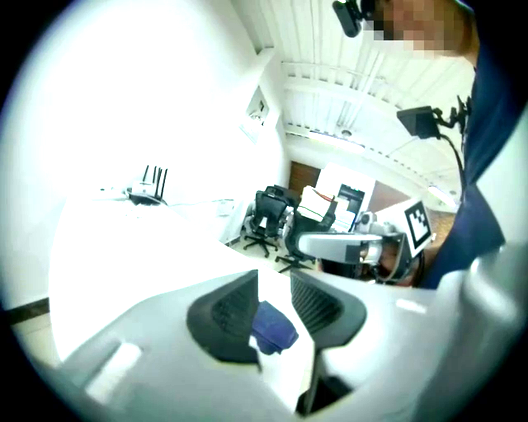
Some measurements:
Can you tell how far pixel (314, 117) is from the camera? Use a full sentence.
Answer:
The z-distance from the camera to pixel (314, 117) is 221 cm.
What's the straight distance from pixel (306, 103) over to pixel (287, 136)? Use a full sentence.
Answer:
The distance from pixel (306, 103) to pixel (287, 136) is 149 cm.
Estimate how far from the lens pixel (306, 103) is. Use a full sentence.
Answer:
In camera coordinates, pixel (306, 103) has a depth of 186 cm.
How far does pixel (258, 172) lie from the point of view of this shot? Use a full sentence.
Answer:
The picture puts pixel (258, 172) at a depth of 195 cm.
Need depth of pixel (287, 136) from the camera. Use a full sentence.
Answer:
In this image, the depth of pixel (287, 136) is roughly 333 cm.
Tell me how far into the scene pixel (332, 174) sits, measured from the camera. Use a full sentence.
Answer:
The z-distance from the camera to pixel (332, 174) is 392 cm.
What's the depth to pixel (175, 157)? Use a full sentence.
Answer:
From where the picture was taken, pixel (175, 157) is about 79 cm away.
